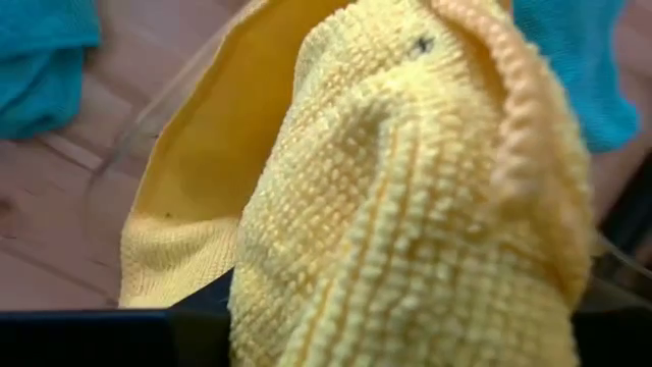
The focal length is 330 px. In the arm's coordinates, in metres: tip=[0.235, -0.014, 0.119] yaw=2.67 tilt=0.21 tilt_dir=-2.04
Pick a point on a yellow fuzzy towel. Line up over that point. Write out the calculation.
Yellow fuzzy towel: at (368, 169)
Spot straight below the gripper: (364, 240)
Offset right in the image ~ -0.004 m
Offset up in the image ~ 0.028 m
Image right, in the arm's axes = (cos(yaw), sin(yaw)) = (cos(2.67), sin(2.67)) = (-0.891, 0.454)
Image up, in the arm's axes = (-sin(yaw), cos(yaw)) = (-0.454, -0.891)
Move = offset right * image right + offset up * image up = -0.004 * (-0.891, 0.454) + 0.028 * (-0.454, -0.891) = (-0.009, -0.027) m
New position = tip + move = (0.235, -0.014) + (-0.009, -0.027) = (0.226, -0.041) m
Length of the move = sqrt((-0.009)**2 + (-0.027)**2) = 0.028 m
Lined up before moving (within 0.02 m)? 0.028 >= 0.02, so no
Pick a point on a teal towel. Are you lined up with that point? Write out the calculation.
Teal towel: at (48, 27)
Spot straight below the gripper: (364, 240)
Offset right in the image ~ -0.181 m
Offset up in the image ~ 0.099 m
Image right, in the arm's axes = (cos(yaw), sin(yaw)) = (cos(2.67), sin(2.67)) = (-0.891, 0.454)
Image up, in the arm's axes = (-sin(yaw), cos(yaw)) = (-0.454, -0.891)
Move = offset right * image right + offset up * image up = -0.181 * (-0.891, 0.454) + 0.099 * (-0.454, -0.891) = (0.116, -0.170) m
New position = tip + move = (0.235, -0.014) + (0.116, -0.170) = (0.351, -0.184) m
Length of the move = sqrt(0.116**2 + (-0.170)**2) = 0.206 m
Lined up (within 0.02 m)? 0.206 >= 0.02, so no
